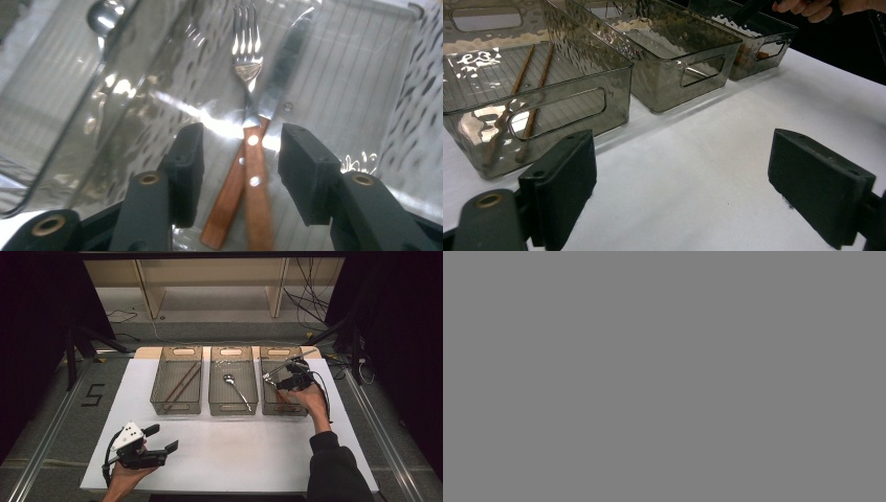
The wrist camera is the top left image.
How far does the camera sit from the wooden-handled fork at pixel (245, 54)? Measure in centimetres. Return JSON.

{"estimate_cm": 20.1}

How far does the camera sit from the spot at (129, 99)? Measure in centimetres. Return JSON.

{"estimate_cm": 19.9}

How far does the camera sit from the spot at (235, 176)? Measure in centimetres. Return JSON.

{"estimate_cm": 15.9}

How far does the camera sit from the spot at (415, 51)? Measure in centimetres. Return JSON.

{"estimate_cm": 18.5}

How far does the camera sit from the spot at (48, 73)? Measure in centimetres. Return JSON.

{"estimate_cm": 21.5}

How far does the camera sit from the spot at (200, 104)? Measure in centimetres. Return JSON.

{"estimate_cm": 19.2}

